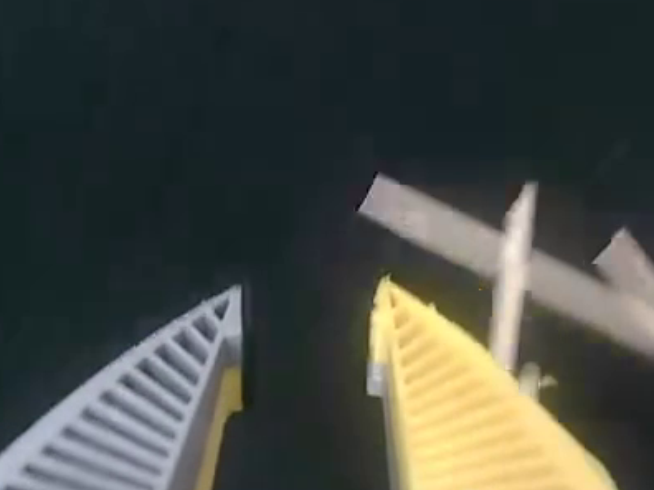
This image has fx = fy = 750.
Which is further off, point (306, 398) or point (220, 23)?
=> point (220, 23)
Point (578, 393): less than 13 cm from camera?
=> No
I'd like the distance from the camera to point (299, 200). Measure in centimeters.
=> 23.6
